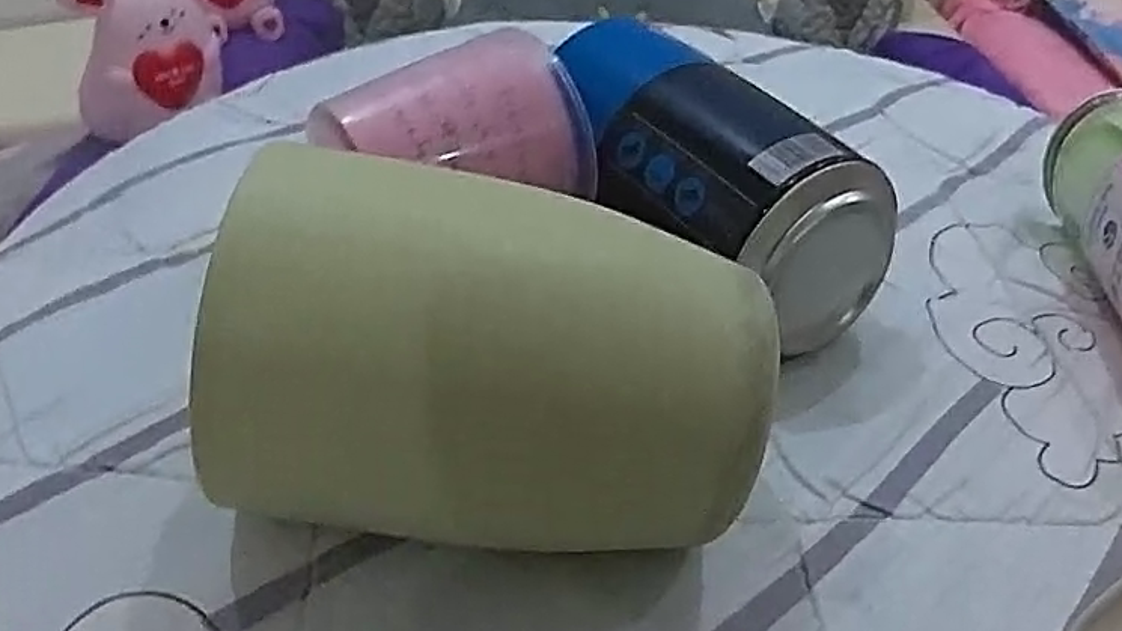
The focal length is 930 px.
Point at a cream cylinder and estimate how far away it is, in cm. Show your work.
Location: (434, 356)
Opposite edges: (197, 316), (771, 408)
Size in the image = sqrt((771 - 197)**2 + (408 - 316)**2) = 581 px
Physical size ~ 10.5 cm
Depth = focal length * physical size / size in the image = 930 * 10.5 / 581 = 16.8 cm
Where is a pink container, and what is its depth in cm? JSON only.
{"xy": [491, 104], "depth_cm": 25.2}
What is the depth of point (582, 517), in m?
0.173
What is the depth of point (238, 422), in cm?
16.2
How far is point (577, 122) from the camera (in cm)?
25.9
